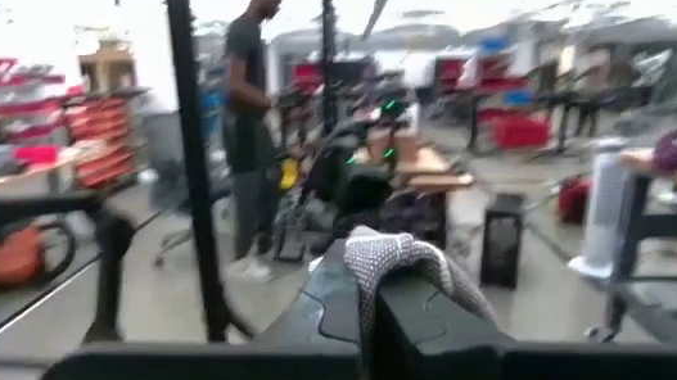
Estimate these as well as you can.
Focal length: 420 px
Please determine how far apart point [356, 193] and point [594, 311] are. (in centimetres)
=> 265.7
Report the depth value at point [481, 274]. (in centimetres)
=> 285.1
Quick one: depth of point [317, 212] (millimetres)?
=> 432
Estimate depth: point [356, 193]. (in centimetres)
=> 45.9
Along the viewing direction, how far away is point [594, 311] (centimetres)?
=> 253.8
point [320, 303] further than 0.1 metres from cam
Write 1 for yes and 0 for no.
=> 0
